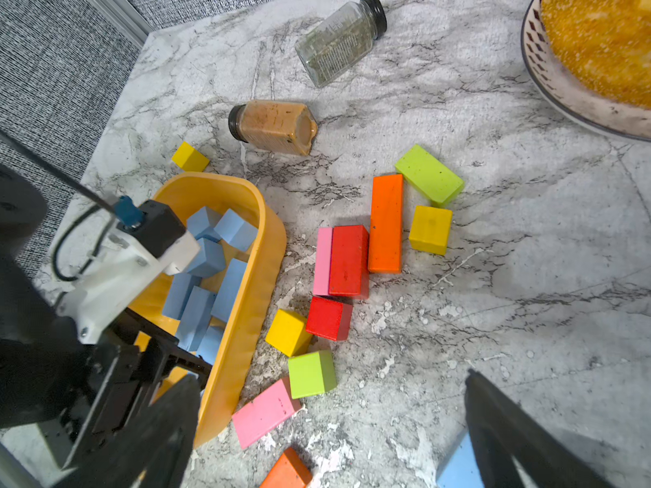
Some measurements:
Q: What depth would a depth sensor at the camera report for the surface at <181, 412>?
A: approximately 87 millimetres
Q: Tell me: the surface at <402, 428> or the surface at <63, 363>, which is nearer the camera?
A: the surface at <63, 363>
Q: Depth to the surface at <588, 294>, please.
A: approximately 199 millimetres
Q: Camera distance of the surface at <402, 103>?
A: approximately 310 millimetres
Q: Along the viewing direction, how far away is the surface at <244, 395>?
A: approximately 280 millimetres
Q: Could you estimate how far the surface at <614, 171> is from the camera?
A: approximately 213 millimetres
